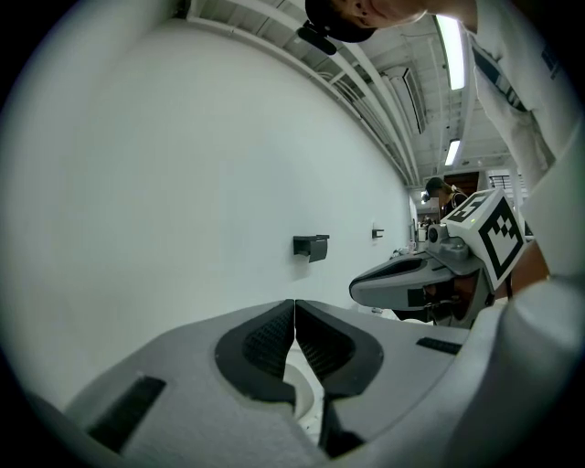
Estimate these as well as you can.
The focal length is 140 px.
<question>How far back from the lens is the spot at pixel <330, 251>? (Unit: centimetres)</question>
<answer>91.0 centimetres</answer>
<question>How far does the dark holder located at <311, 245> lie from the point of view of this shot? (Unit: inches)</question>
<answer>25.3 inches</answer>
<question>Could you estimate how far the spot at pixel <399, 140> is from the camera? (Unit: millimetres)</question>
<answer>1664 millimetres</answer>
